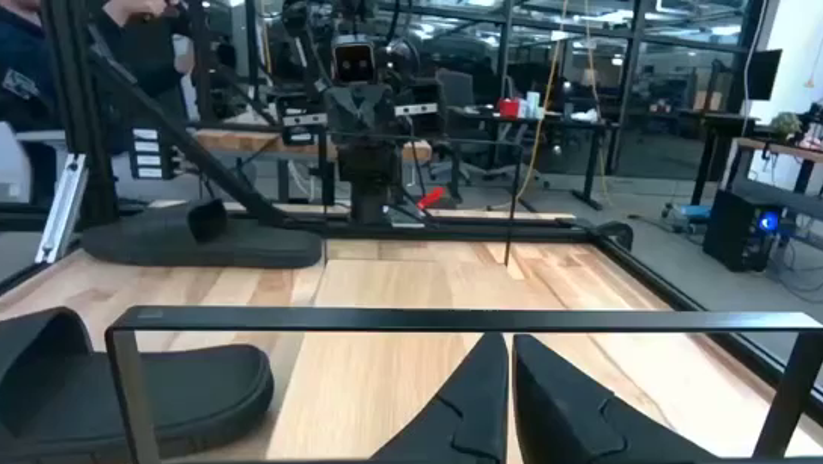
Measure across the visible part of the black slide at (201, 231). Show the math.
Real size ~ 8.1 cm
Edge pixels: (201, 265), (202, 201)
Size in the image = sqrt((202 - 201)**2 + (265 - 201)**2) = 64 px
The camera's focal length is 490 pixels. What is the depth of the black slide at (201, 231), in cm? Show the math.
Depth = focal length * real size / size in the image = 490 * 8.1 / 64 = 62.0 cm
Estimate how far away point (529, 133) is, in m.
4.889
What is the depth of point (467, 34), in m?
4.586
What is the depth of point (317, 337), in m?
0.381
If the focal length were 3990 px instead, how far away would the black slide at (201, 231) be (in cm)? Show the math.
Depth = focal length * real size / size in the image = 3990 * 8.1 / 64 = 505.0 cm
